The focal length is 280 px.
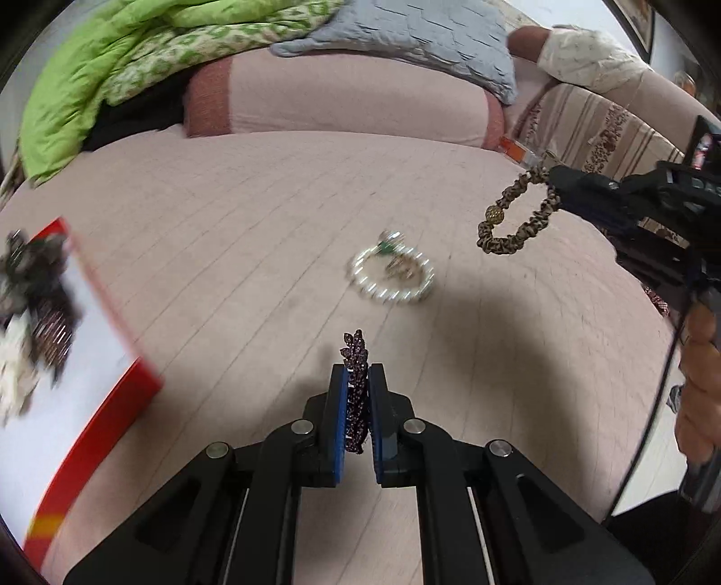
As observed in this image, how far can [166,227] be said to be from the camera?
0.695 ft

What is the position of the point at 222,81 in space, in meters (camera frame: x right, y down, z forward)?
(-0.257, -0.415, 0.350)

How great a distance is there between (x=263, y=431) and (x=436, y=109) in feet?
2.240

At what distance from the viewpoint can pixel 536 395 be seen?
0.165m

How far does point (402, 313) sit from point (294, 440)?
0.456 ft

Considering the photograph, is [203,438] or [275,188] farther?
[275,188]

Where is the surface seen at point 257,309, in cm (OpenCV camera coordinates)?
(-6.8, 0.6, 17.7)

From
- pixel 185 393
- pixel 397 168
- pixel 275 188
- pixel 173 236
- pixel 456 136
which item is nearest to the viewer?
pixel 185 393

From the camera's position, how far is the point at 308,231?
0.786 feet

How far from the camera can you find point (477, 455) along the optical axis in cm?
6.9

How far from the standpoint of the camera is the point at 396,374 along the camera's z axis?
6.47 inches

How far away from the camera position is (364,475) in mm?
119

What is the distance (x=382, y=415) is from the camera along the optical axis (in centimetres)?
8.5

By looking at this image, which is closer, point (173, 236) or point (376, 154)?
point (173, 236)

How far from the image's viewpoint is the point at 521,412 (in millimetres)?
155

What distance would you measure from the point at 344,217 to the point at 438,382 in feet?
0.586

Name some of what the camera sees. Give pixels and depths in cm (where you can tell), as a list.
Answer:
- grey quilted pillow (405, 32)
- green folded quilt (112, 59)
- red-edged white box (112, 405)
- white pearl bracelet (390, 274)
- pink bolster (333, 104): 45.2 cm

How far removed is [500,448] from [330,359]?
116 mm
